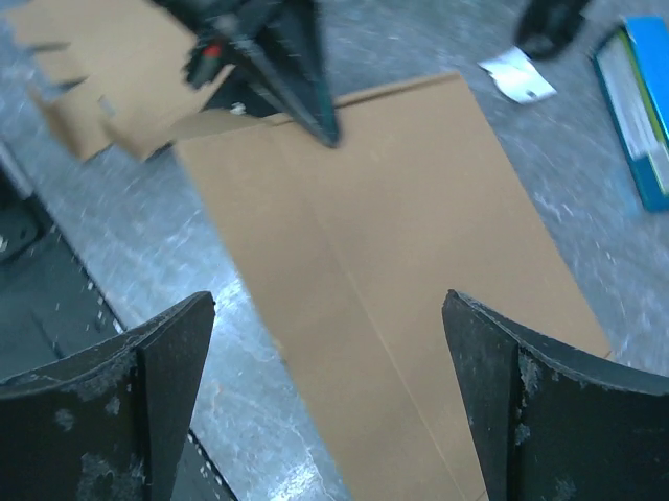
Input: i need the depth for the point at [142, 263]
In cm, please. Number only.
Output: 40.3
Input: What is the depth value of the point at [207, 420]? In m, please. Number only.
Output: 0.367
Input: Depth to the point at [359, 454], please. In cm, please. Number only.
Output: 21.2
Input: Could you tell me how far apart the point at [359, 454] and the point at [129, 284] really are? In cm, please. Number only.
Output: 29.3
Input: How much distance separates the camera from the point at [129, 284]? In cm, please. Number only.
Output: 39.9
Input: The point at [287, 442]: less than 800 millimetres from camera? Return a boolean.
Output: True
